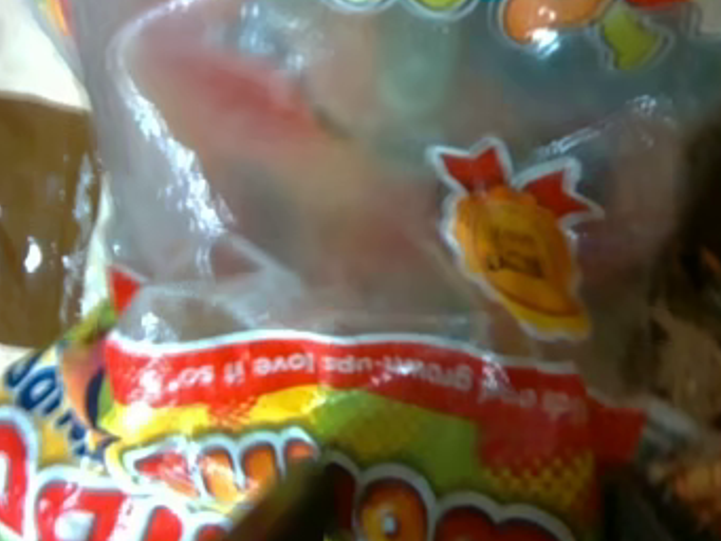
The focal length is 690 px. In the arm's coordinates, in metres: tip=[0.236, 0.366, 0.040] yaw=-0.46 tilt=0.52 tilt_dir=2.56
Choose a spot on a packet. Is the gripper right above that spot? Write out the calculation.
Packet: pixel (419, 60)
Where the gripper would land: (461, 495)
Offset right in the picture ≈ -0.006 m
Offset up in the picture ≈ 0.059 m
Picture right, in the arm's axes = (cos(yaw), sin(yaw)) = (cos(-0.46), sin(-0.46)) = (0.896, -0.444)
Picture up, in the arm's axes = (-sin(yaw), cos(yaw)) = (0.444, 0.896)
Move = offset right * picture right + offset up * picture up = -0.006 * (0.896, -0.444) + 0.059 * (0.444, 0.896) = (0.021, 0.056) m
Goal = tip + move = (0.236, 0.366) + (0.021, 0.056) = (0.257, 0.422) m
Distance to move = sqrt(0.021^2 + 0.056^2) = 0.060 m
Lined up (within 0.02 m)? 0.060 >= 0.02, so no
